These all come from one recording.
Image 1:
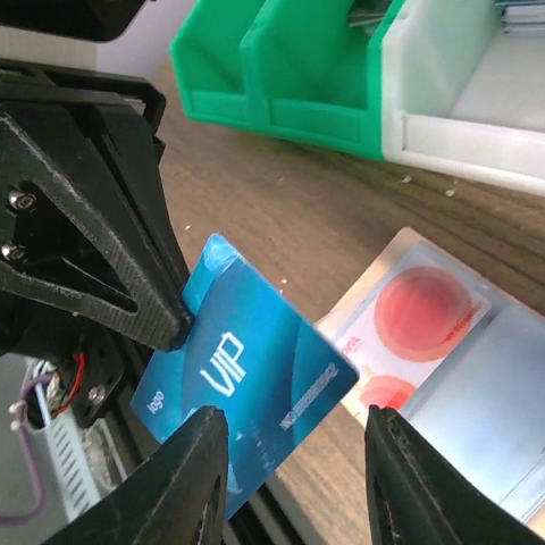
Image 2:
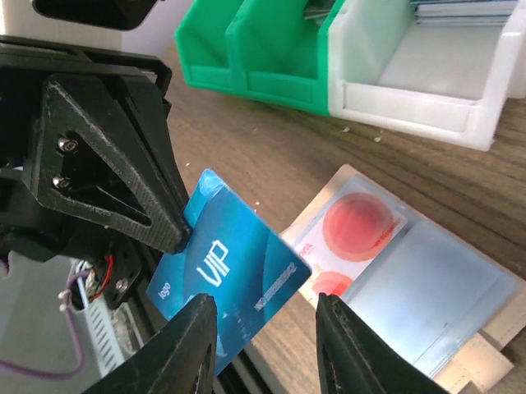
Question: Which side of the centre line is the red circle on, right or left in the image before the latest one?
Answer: right

